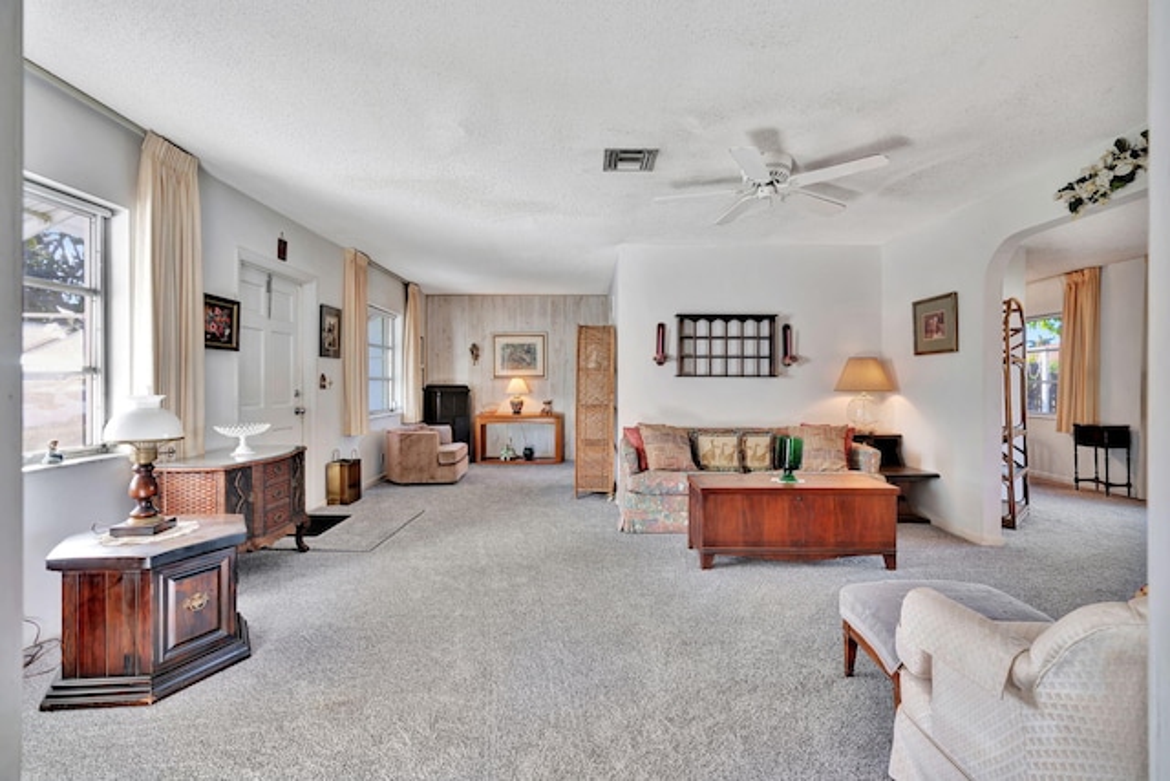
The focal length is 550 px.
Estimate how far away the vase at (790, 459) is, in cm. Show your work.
Edge pixels: (791, 435), (790, 483)
True span ≈ 32.7 cm
Span in pixels = √((791 - 790)² + (483 - 435)²) = 48 px
Depth = focal length · true span / span in pixels = 550 · 32.7 / 48 = 374.7 cm
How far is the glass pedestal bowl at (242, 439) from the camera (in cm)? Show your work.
Edge pixels: (213, 430), (271, 425)
True span ≈ 36.2 cm
Span in pixels = √((271 - 213)² + (430 - 425)²) = 58 px
Depth = focal length · true span / span in pixels = 550 · 36.2 / 58 = 343.3 cm
